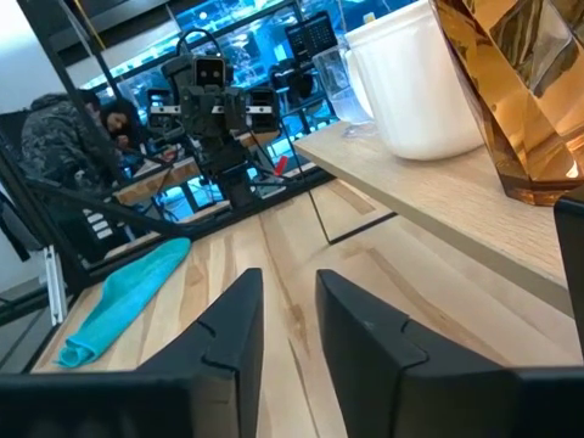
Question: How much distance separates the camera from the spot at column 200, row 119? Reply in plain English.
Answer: 56.6 centimetres from the camera.

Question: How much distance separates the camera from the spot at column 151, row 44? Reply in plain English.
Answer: 363.4 centimetres from the camera.

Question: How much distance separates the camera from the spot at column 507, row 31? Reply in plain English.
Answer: 15.2 centimetres from the camera.

